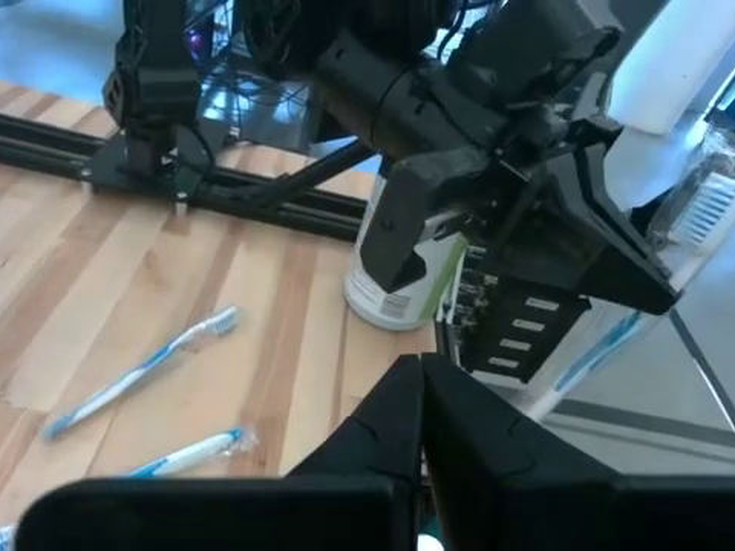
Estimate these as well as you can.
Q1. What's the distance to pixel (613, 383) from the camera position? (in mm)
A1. 1783 millimetres

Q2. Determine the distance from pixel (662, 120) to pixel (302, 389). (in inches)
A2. 177 inches

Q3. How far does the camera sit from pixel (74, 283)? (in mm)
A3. 471 millimetres

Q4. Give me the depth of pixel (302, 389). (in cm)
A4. 45 centimetres

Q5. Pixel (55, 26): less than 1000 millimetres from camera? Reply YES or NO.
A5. NO

